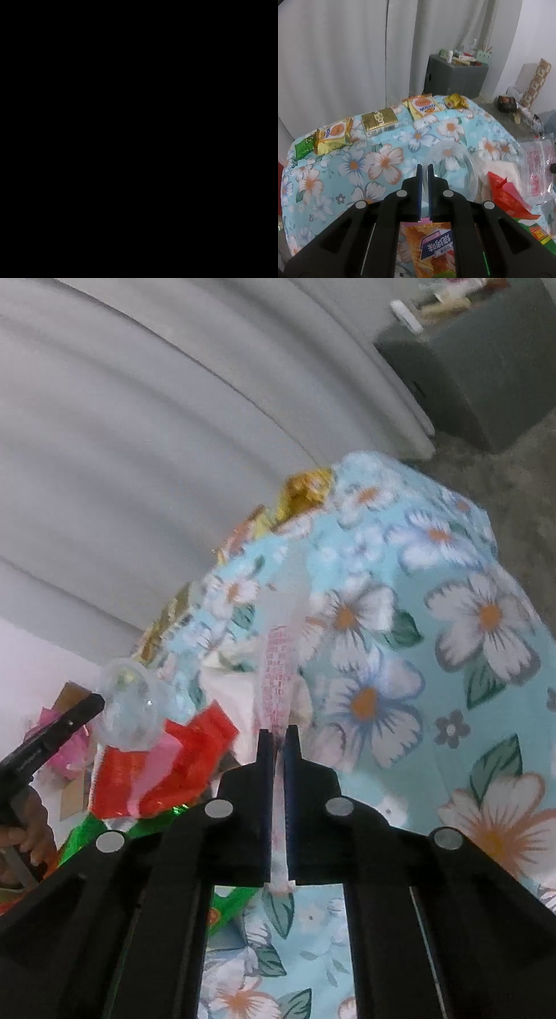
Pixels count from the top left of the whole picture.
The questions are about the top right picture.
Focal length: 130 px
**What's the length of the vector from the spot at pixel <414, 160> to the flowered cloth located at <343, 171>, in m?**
approx 0.127 m

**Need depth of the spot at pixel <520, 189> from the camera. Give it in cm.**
Its depth is about 15.5 cm.

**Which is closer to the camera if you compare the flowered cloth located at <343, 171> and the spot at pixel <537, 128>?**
The flowered cloth located at <343, 171>, by the look of it.

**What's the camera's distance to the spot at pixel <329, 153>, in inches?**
Depth: 8.4 in.

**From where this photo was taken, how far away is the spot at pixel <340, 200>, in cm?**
It's 16.2 cm away.

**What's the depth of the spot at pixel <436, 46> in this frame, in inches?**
I'd say 37.5 in.

